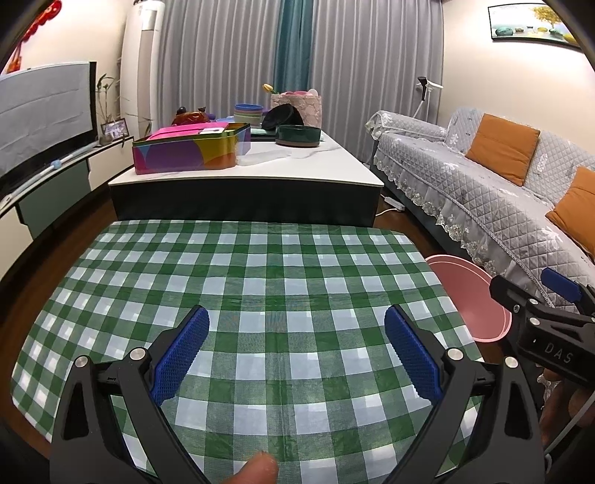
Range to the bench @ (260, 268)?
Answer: 34.4 cm
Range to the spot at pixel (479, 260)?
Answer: 63.7 cm
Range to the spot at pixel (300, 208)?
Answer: 43.1 cm
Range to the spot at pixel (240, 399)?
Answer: 18.0 cm
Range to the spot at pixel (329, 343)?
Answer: 24.4 cm
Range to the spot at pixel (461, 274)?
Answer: 45.3 cm
